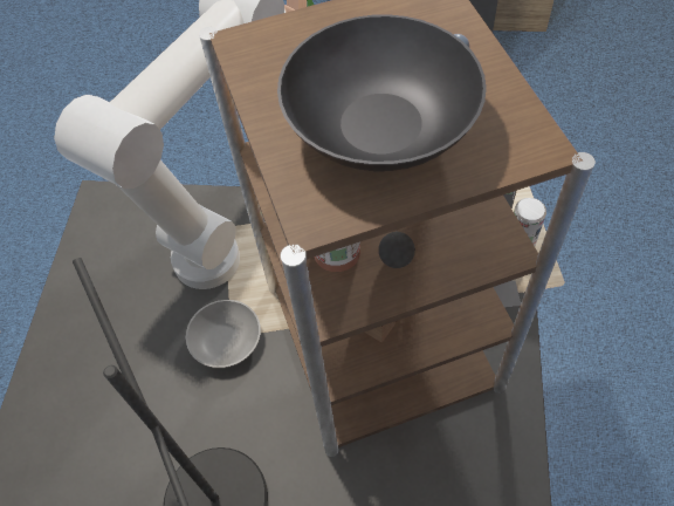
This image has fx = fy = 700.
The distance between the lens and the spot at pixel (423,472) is 108 cm.
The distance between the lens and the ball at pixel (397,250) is 80 cm.
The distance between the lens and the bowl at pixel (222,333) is 123 cm.
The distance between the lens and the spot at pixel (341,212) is 65 cm.
